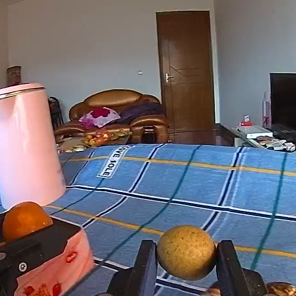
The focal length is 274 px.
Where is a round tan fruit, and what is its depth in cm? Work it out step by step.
Location: (186, 252)
Opposite edges: (187, 225), (187, 280)
Size in pixels = 280 - 225 = 55 px
Real size ≈ 2.4 cm
Distance = focal length * real size / size in pixels = 274 * 2.4 / 55 = 12.0 cm
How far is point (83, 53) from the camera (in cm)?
382.4
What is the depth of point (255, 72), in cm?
277.6
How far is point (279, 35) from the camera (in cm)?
208.1
